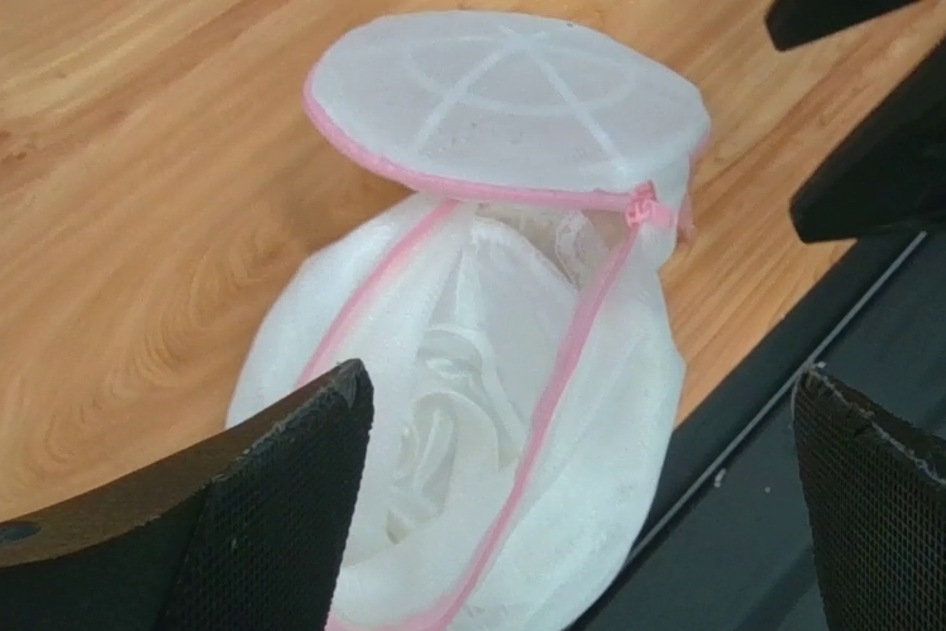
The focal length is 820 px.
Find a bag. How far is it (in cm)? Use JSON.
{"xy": [486, 290], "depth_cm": 29.4}
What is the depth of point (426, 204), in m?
0.289
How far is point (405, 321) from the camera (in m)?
0.279
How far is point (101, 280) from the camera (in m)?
0.328
